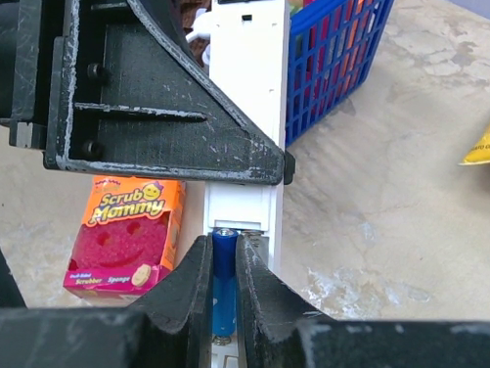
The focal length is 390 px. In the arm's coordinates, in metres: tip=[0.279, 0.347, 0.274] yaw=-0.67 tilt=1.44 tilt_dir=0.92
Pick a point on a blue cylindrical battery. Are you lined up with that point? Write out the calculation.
Blue cylindrical battery: pixel (224, 237)
Going straight down, the gripper lands at: (225, 245)
Error right in the image ≈ 0.001 m
Error up in the image ≈ 0.001 m
Image right, in the arm's axes = (cos(yaw), sin(yaw)) = (cos(-0.67), sin(-0.67)) = (0.784, -0.621)
Image up, in the arm's axes = (-sin(yaw), cos(yaw)) = (0.621, 0.784)
Move = error right × image right + error up × image up = 0.001 × (0.784, -0.621) + 0.001 × (0.621, 0.784) = (0.001, 0.000) m
New position = tip + move = (0.279, 0.347) + (0.001, 0.000) = (0.280, 0.347) m
Length of the move = √(0.001² + 0.000²) = 0.001 m
Lined up (within 0.02 m)? 0.001 < 0.02, so yes
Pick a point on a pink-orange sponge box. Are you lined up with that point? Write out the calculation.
Pink-orange sponge box: pixel (126, 242)
Going straight down, the gripper lands at: (225, 245)
Error right in the image ≈ -0.145 m
Error up in the image ≈ 0.114 m
Image right, in the arm's axes = (cos(yaw), sin(yaw)) = (cos(-0.67), sin(-0.67)) = (0.784, -0.621)
Image up, in the arm's axes = (-sin(yaw), cos(yaw)) = (0.621, 0.784)
Move = error right × image right + error up × image up = -0.145 × (0.784, -0.621) + 0.114 × (0.621, 0.784) = (-0.043, 0.179) m
New position = tip + move = (0.279, 0.347) + (-0.043, 0.179) = (0.236, 0.526) m
Length of the move = √((-0.043)² + 0.179²) = 0.184 m
Lined up (within 0.02 m)? 0.184 ≥ 0.02, so no
